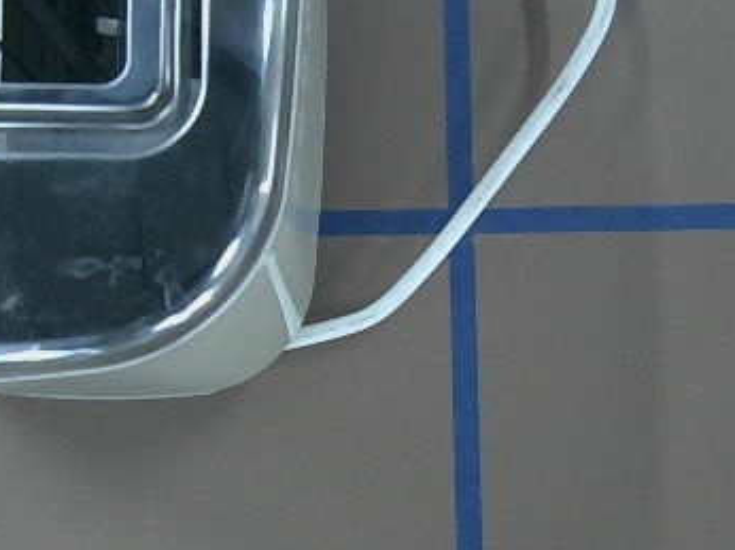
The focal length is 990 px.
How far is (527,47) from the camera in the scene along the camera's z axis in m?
0.40

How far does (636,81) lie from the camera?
39.3 cm

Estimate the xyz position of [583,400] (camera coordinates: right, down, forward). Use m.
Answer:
(0.083, 0.048, 0.375)

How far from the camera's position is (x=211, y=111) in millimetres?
201

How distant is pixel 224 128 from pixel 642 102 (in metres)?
0.24

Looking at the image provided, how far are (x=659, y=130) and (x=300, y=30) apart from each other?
217 mm

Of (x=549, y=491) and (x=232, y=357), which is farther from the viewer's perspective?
(x=549, y=491)

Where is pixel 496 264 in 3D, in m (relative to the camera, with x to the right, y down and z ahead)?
(0.050, -0.004, 0.382)

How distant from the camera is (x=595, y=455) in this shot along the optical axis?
0.37 meters

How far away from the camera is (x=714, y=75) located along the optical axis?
1.291ft

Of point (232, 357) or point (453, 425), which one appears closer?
point (232, 357)

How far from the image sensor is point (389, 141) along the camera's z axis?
0.39 m

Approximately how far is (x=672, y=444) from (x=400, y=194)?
0.467ft

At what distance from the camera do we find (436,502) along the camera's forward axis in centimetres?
36.9

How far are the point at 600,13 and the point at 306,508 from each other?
0.702 feet

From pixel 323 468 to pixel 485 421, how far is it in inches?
2.53

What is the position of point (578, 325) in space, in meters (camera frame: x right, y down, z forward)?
(0.082, 0.020, 0.379)

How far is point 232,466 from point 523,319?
0.12 meters

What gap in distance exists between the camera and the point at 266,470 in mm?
371

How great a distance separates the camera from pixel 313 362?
376 millimetres
